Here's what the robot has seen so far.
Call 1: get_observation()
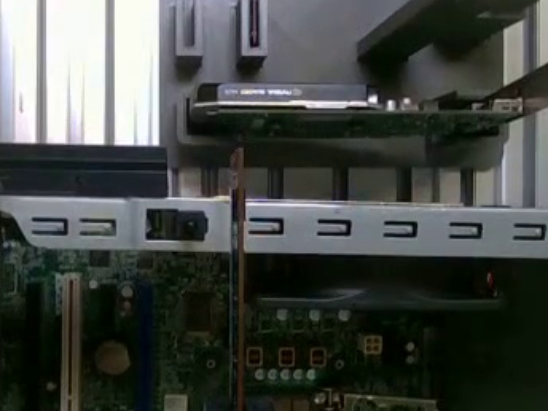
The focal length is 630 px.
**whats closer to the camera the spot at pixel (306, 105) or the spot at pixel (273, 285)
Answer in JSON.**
{"result": "spot at pixel (273, 285)"}

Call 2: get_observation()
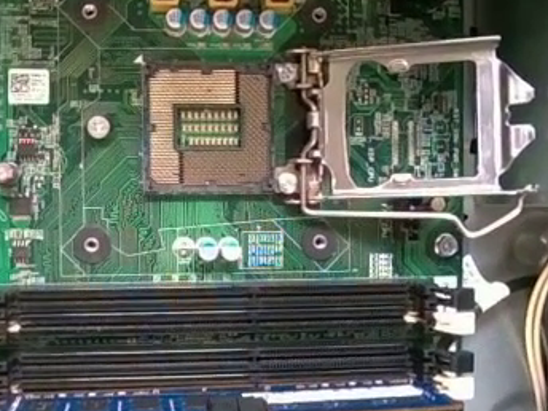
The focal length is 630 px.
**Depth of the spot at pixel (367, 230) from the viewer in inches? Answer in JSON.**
{"result_in": 8.5}

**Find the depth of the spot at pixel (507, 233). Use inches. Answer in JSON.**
{"result_in": 9.2}

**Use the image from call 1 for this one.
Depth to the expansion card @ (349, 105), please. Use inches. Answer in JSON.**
{"result_in": 12.0}

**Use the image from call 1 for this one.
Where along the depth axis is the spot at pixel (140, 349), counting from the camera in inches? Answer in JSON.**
{"result_in": 13.6}

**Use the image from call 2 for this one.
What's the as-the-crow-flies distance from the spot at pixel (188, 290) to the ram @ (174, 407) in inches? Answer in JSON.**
{"result_in": 1.4}

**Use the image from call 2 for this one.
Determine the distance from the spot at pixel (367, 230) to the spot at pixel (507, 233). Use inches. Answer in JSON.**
{"result_in": 2.2}

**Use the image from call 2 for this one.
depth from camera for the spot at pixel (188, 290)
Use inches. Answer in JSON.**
{"result_in": 7.8}

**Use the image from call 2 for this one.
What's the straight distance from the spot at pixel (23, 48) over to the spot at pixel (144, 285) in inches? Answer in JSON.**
{"result_in": 3.3}

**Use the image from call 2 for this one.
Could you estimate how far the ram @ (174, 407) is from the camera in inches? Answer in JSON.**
{"result_in": 7.1}

